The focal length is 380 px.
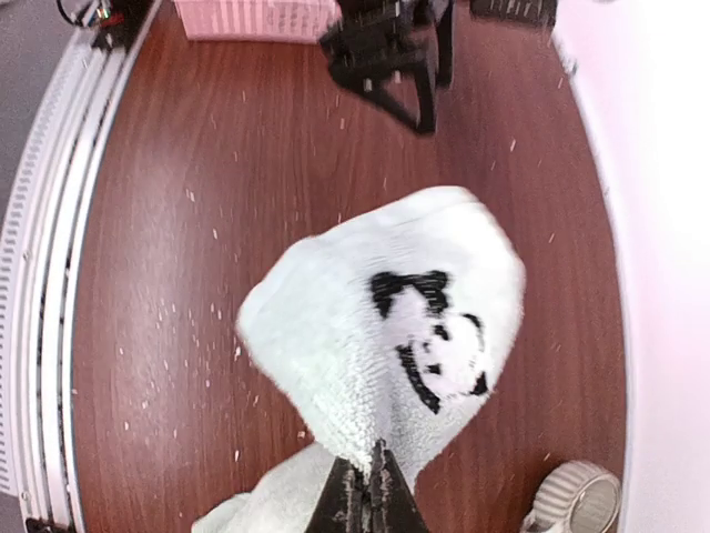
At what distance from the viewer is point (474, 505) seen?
353 mm

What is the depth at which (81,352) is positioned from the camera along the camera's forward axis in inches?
12.11

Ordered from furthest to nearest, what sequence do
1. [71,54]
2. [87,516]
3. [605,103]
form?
[605,103], [71,54], [87,516]

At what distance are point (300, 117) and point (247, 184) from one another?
0.107 meters

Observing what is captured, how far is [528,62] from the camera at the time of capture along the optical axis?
0.539 m

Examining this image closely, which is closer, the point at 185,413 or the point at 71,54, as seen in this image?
the point at 185,413

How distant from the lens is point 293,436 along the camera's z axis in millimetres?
336

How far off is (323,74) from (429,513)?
0.537 m

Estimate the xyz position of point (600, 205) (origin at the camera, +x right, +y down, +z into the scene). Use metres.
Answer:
(0.370, -0.090, 0.494)

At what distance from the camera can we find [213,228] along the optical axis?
36.9 centimetres

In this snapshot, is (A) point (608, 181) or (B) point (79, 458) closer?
(B) point (79, 458)

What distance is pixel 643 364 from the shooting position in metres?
0.437

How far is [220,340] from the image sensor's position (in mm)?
345

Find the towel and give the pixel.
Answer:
(366, 334)

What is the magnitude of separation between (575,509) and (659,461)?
0.205 meters

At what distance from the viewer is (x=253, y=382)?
342mm

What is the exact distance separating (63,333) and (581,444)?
63.3 centimetres

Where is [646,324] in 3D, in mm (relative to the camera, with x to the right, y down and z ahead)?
(424, 90, 442)
